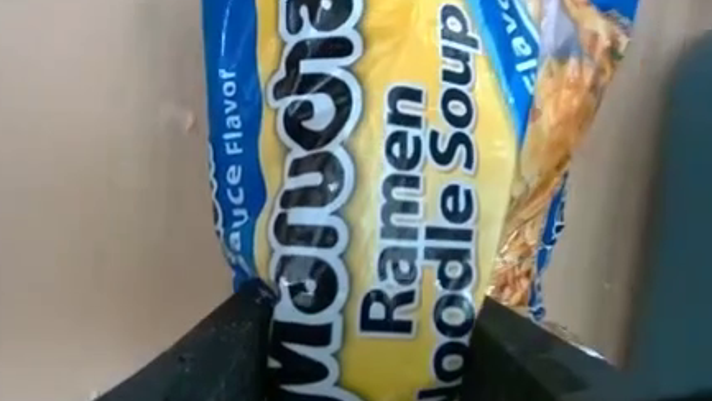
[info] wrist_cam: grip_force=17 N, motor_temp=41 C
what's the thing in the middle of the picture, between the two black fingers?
it's a packet of maruchan ramen noodle soup.
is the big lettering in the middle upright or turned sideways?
it's turned sideways.
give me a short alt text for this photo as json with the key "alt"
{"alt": "a yellow and blue packet of maruchan ramen noodle soup between two black gripper fingers, over a beige surface"}
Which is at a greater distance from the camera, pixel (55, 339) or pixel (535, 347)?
pixel (55, 339)
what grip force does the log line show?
the log shows a grip force of 17 N.
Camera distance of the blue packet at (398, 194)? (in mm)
80 mm
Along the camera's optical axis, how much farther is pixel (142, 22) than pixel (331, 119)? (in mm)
50 mm
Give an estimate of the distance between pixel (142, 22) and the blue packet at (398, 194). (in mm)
91 mm
